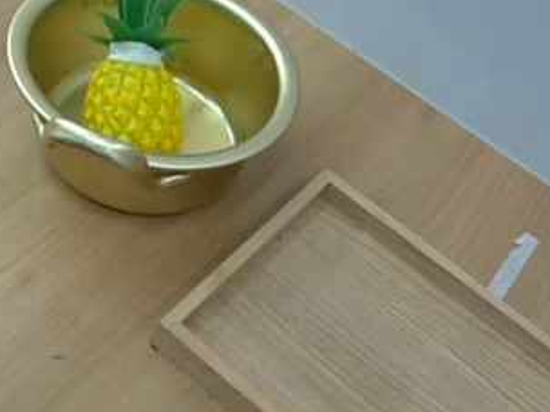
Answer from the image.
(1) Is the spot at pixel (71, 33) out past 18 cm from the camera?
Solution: Yes
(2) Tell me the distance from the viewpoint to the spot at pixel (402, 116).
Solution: Looking through the camera, the spot at pixel (402, 116) is about 54.4 cm away.
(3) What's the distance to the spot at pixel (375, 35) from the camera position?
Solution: The depth of the spot at pixel (375, 35) is 55.9 cm.
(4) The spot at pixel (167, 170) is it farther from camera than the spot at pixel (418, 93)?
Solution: No
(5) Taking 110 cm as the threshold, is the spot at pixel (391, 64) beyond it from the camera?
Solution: No
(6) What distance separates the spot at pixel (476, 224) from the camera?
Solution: In camera coordinates, the spot at pixel (476, 224) has a depth of 49.4 cm.
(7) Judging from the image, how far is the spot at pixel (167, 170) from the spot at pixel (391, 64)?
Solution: Going straight from the spot at pixel (167, 170) to the spot at pixel (391, 64) covers 26.8 cm.
